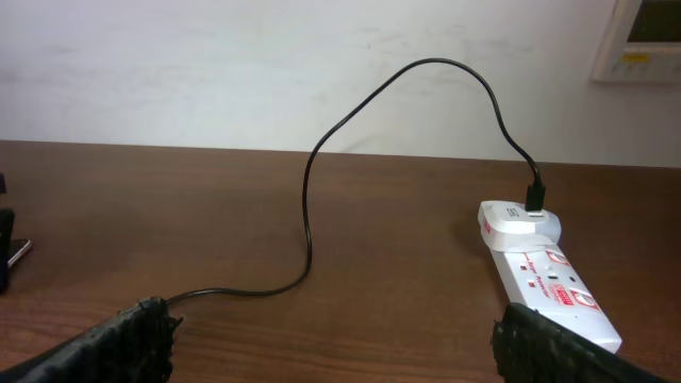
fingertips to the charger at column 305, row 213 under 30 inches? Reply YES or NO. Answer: YES
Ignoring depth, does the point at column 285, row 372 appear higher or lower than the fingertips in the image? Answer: lower
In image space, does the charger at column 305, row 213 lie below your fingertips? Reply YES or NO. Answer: NO
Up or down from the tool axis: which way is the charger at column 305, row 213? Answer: down
